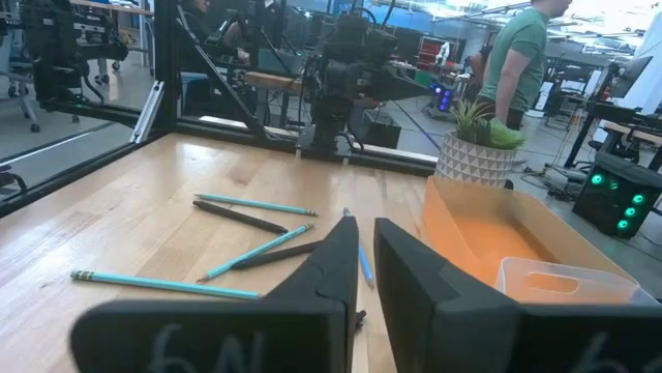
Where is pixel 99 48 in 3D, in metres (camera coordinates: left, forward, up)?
(0.545, 0.786, 0.326)

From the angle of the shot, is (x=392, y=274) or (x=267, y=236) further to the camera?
(x=267, y=236)

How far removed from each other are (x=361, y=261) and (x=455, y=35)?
3693 mm

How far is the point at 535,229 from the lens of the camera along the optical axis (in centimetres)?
55.3

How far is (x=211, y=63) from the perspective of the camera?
0.705m

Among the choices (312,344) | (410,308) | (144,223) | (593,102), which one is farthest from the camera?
(593,102)

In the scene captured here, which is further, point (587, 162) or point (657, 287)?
point (587, 162)

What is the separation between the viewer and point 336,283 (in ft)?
0.216

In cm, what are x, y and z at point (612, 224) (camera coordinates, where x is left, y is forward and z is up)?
(-227.6, 266.8, -30.9)

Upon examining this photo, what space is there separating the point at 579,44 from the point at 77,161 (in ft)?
15.508

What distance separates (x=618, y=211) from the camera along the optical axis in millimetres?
2638

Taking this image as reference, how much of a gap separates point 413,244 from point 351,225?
0.075 feet

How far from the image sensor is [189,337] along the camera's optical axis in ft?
0.121

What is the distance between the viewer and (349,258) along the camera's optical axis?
7.8 centimetres

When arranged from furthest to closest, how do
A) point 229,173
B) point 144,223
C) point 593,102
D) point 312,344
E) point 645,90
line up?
point 593,102
point 645,90
point 229,173
point 144,223
point 312,344

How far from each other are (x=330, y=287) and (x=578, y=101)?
15.541ft

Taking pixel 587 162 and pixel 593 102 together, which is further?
pixel 587 162

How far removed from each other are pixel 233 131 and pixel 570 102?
4365 mm

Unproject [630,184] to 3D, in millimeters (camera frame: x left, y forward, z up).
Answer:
(-2333, 2576, 7)

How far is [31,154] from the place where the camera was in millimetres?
1900

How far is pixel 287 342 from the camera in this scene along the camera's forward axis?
0.037 meters

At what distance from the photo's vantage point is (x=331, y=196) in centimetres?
59.6

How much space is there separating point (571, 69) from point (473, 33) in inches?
52.55
